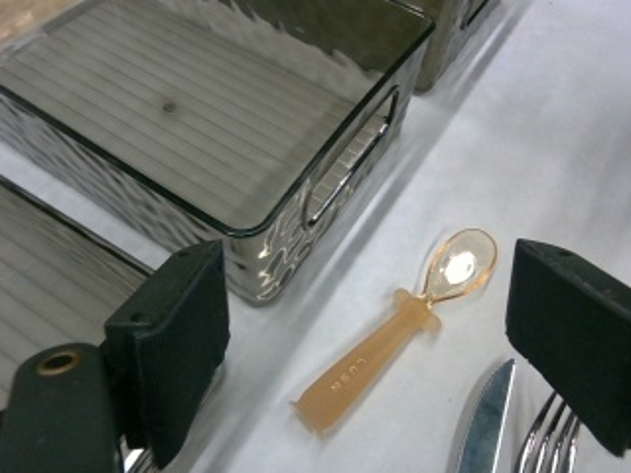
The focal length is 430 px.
* **closer: the small amber plastic spoon @ <399, 330> or the point at <202, 278>:** point at <202, 278>
* **camera range to the point at <261, 440> (meters):** 0.184
* **the point at <186, 69> observed depth (meters):** 0.291
